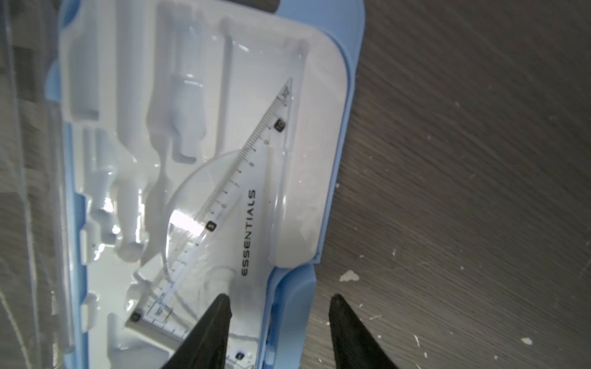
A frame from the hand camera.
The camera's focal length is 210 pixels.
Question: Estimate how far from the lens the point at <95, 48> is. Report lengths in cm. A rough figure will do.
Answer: roughly 8cm

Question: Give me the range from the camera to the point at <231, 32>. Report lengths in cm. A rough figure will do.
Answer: roughly 7cm

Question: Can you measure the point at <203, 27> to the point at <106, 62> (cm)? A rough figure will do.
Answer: roughly 4cm

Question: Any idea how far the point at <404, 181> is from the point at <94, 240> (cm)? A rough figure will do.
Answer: roughly 15cm

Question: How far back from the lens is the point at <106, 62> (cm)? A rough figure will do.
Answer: roughly 8cm

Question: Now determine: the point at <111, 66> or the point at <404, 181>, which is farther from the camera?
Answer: the point at <404, 181>

